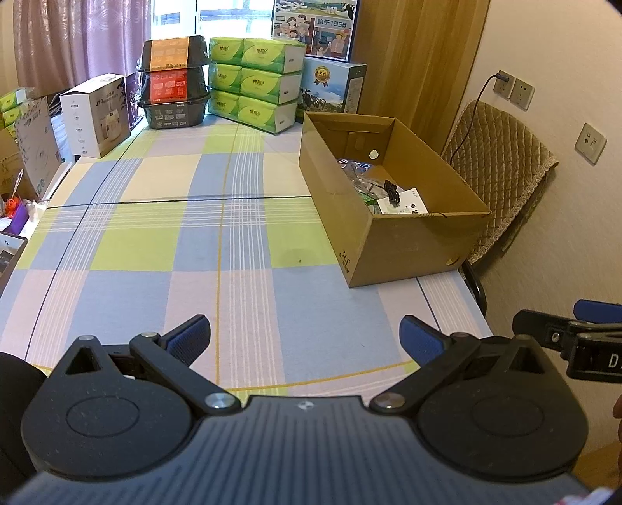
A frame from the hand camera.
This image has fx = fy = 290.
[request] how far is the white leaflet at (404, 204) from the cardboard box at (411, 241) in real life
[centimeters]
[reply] 11.3 cm
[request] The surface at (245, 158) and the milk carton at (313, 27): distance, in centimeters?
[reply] 40.8 cm
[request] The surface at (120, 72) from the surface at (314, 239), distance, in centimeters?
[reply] 163.9 cm
